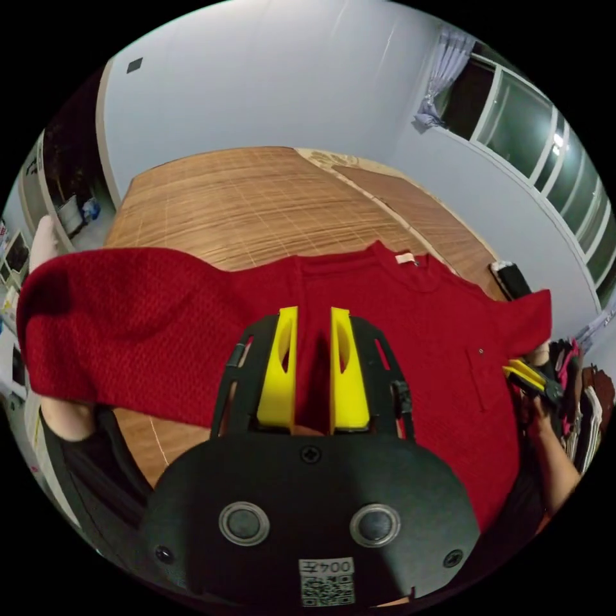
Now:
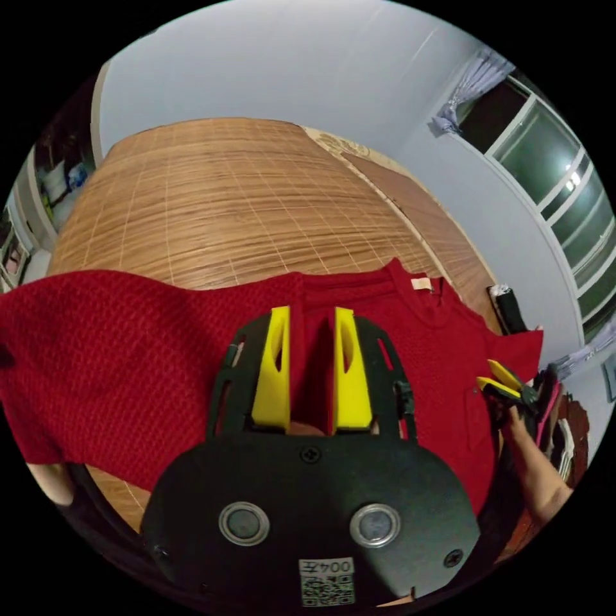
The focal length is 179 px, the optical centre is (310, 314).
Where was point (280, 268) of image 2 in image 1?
[284, 254]
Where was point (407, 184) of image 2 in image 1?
[396, 183]
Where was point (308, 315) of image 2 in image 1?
[306, 281]
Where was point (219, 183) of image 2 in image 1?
[233, 204]
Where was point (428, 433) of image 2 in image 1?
[428, 380]
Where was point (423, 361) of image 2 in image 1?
[412, 317]
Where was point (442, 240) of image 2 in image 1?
[432, 227]
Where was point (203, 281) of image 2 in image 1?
[230, 266]
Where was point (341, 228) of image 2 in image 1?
[331, 225]
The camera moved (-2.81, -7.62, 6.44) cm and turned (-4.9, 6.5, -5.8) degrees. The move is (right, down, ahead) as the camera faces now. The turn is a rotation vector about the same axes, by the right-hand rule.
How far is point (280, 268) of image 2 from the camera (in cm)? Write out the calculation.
In image 1: (284, 254)
Lens distortion: small
Corrected for the turn = (284, 254) rotated by (4.9, -6.5, 5.8) degrees = (269, 231)
Shift in y = 231 - 268 = -37 px
Pixels from centre = 231 - 314 = -83 px
Depth = (focal length * move down - pixels from centre * move ahead) / shift = (179 * (-7.62) - (-83) * 6.44) / (-37) = (-1363.98 - (-534.52)) / (-37) = -829.46 / (-37) = 22.4 cm
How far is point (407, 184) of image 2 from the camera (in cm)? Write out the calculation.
In image 1: (396, 183)
Lens distortion: too large to triangulate
Depth: about 69.1 cm
